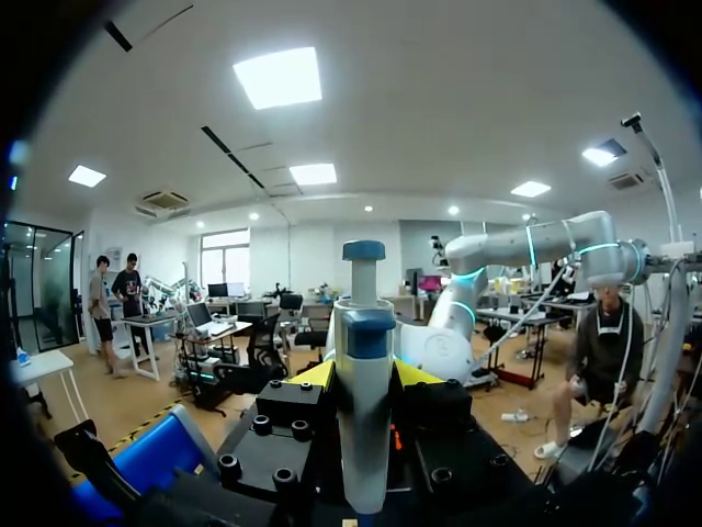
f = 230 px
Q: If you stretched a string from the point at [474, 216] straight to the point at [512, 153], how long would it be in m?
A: 3.15
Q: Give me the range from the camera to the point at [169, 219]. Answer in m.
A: 3.40
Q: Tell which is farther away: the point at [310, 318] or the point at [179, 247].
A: point at [179, 247]
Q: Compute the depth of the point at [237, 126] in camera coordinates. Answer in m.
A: 1.65
